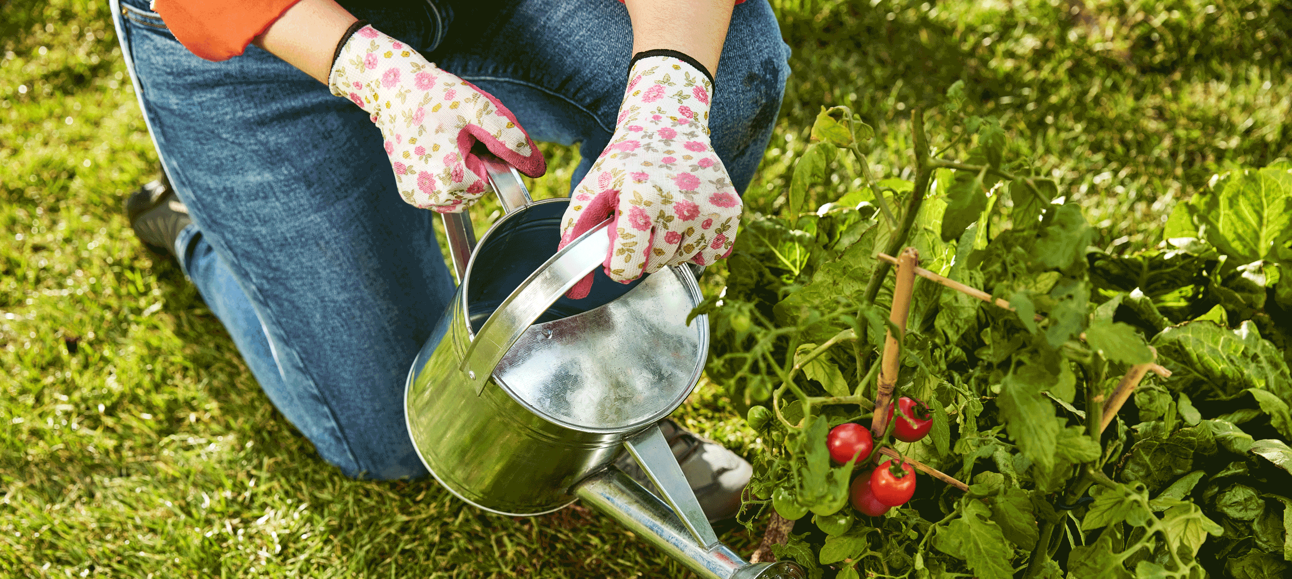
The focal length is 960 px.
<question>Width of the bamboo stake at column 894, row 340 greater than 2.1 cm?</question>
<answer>No.</answer>
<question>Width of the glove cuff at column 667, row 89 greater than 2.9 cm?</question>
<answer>Yes.</answer>
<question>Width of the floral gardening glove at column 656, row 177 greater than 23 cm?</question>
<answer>No.</answer>
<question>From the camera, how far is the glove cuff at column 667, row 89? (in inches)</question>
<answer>31.6 in.</answer>
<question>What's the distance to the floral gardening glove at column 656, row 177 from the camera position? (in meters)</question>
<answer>0.720 m.</answer>
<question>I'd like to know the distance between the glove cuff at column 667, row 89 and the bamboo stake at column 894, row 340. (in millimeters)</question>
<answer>299 mm.</answer>
